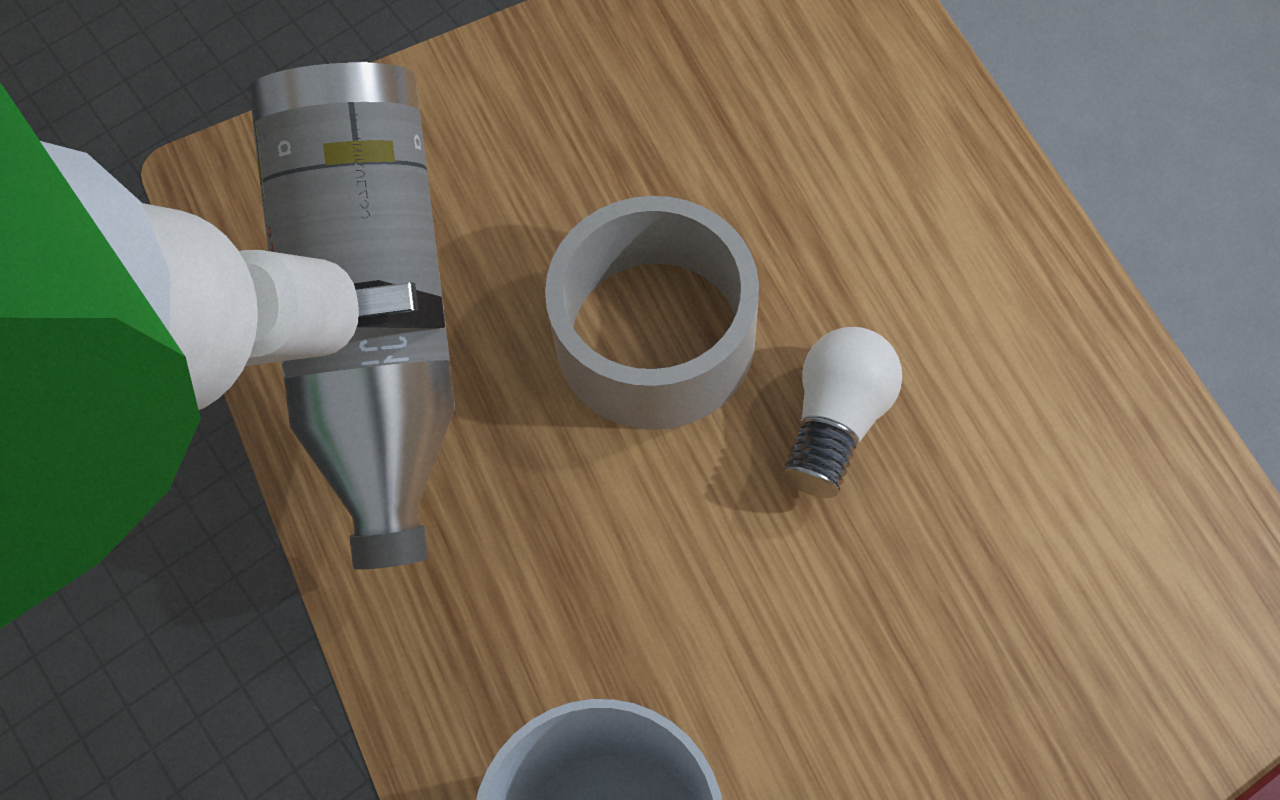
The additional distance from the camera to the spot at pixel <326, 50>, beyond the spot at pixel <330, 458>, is 17.4 centimetres.
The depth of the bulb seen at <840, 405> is 61.7 centimetres.
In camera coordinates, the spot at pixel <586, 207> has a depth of 70.1 centimetres.
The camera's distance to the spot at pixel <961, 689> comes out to 60.4 centimetres.
